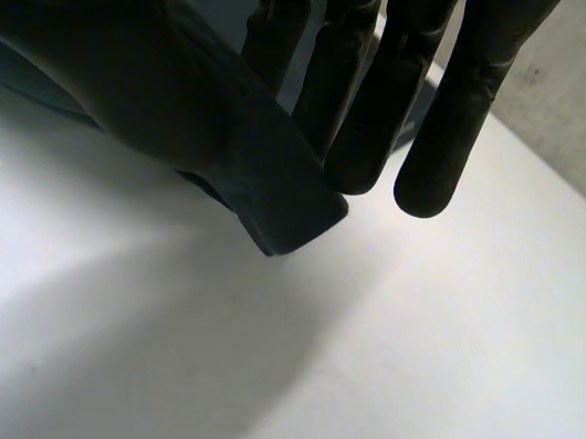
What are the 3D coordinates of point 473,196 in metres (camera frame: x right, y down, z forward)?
(0.201, -0.026, 0.484)

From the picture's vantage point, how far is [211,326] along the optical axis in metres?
0.29

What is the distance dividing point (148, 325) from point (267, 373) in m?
0.08

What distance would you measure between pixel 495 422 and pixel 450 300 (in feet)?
0.33

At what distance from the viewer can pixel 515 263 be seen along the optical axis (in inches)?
17.78

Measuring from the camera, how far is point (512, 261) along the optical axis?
1.483 ft

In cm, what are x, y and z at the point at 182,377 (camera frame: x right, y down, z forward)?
(-6.8, 9.8, 27.1)

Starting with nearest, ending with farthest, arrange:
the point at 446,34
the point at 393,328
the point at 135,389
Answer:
the point at 135,389, the point at 393,328, the point at 446,34

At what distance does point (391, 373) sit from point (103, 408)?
19.8cm

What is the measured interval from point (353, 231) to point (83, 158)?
0.22m

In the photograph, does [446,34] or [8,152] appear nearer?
[8,152]

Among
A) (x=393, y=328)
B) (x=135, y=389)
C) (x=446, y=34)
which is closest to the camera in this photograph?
(x=135, y=389)

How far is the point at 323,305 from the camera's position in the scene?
0.34 m

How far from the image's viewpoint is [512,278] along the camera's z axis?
43.8cm

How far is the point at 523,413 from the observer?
1.169 feet

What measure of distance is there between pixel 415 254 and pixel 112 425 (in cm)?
27.5

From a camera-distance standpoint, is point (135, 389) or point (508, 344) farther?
point (508, 344)

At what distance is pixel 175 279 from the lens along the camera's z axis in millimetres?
300

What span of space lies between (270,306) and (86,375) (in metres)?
0.12

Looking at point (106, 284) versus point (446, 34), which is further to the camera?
point (446, 34)

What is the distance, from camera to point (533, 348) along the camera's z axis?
0.40 meters

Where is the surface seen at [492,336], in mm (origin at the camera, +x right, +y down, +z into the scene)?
(175, 103, 386)

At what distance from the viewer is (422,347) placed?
0.35m
